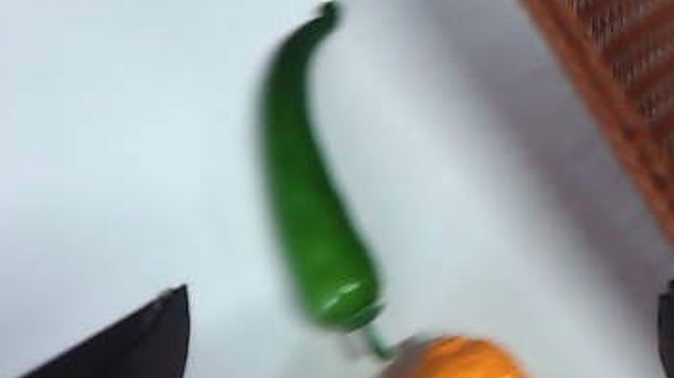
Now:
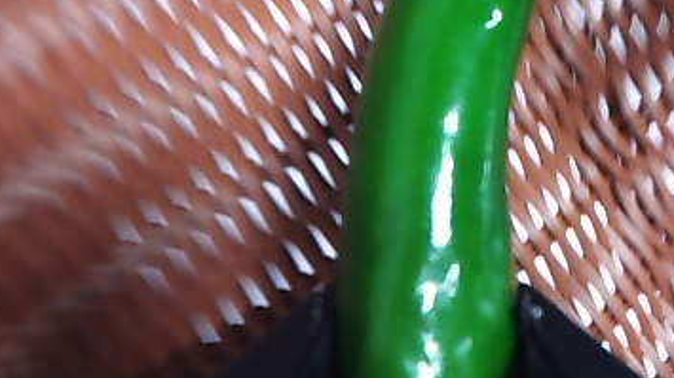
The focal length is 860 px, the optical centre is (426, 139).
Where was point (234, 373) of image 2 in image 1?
on the gripper
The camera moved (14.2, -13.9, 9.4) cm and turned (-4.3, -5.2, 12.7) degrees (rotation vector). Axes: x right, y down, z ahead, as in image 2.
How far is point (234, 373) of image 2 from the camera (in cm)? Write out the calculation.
Match in image 1: it moves with the camera, so can't triangulate
Depth by eye ≈ 10.1 cm
